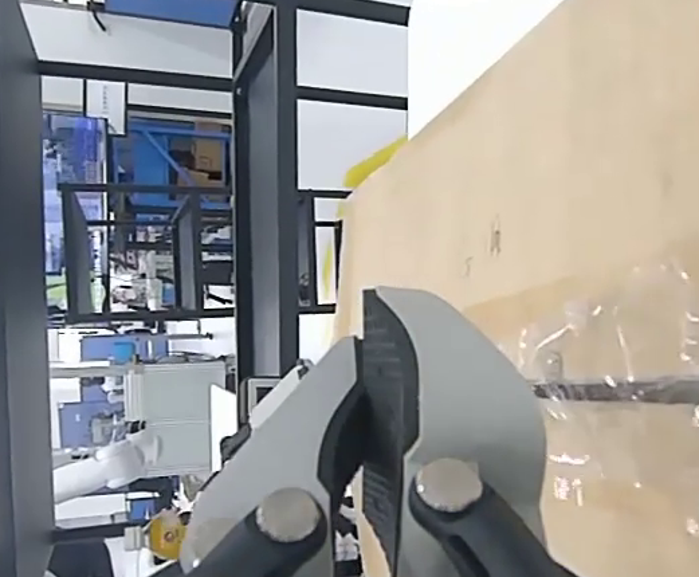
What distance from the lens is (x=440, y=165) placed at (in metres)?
0.28

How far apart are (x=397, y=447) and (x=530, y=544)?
0.091ft

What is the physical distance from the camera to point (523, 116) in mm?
216

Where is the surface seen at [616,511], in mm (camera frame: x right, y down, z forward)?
(73, 62, 172)

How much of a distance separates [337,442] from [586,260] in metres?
0.11

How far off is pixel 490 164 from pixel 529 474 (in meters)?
0.17

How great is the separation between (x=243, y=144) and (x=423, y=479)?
1039 millimetres

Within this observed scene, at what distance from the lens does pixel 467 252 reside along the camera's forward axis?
25.6 centimetres

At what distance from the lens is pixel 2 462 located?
0.69 metres

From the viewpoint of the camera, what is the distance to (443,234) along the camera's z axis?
0.28 m

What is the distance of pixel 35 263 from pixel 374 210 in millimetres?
639

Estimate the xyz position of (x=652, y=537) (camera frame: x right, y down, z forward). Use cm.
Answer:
(7.8, 6.5, 16.0)

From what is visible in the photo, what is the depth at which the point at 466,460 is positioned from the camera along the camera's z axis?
9.0cm

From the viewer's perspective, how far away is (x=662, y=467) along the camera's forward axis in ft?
0.51

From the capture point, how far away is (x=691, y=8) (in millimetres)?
146

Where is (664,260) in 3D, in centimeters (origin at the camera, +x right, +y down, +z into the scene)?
(7.6, -0.6, 15.0)

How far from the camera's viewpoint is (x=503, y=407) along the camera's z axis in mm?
95
